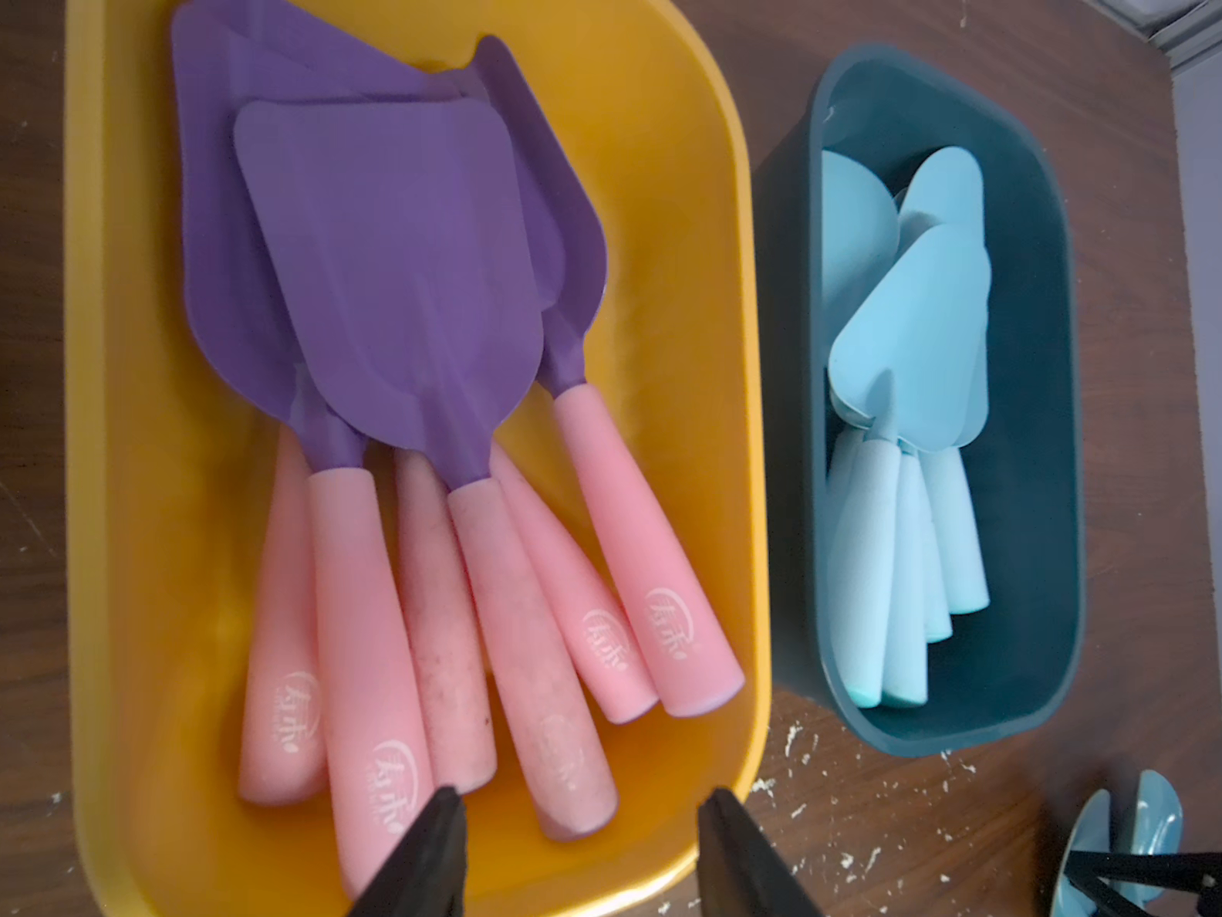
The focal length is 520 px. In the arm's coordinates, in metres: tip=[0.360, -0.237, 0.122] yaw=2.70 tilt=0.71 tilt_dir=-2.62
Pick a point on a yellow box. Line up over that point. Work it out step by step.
Yellow box: at (740, 400)
Going straight down, the gripper lands at: (486, 691)
Gap right in the image: about 0.076 m
Gap up in the image: about 0.081 m
Image right, in the arm's axes = (cos(yaw), sin(yaw)) = (cos(2.70), sin(2.70)) = (-0.904, 0.427)
Image up, in the arm's axes = (-sin(yaw), cos(yaw)) = (-0.427, -0.904)
Move = gap right * image right + gap up * image up = 0.076 * (-0.904, 0.427) + 0.081 * (-0.427, -0.904) = (-0.103, -0.041) m
Target = tip + move = (0.360, -0.237) + (-0.103, -0.041) = (0.257, -0.278) m
Length of the move = sqrt((-0.103)^2 + (-0.041)^2) = 0.111 m
Lined up before moving (within 0.02 m)? 0.111 >= 0.02, so no
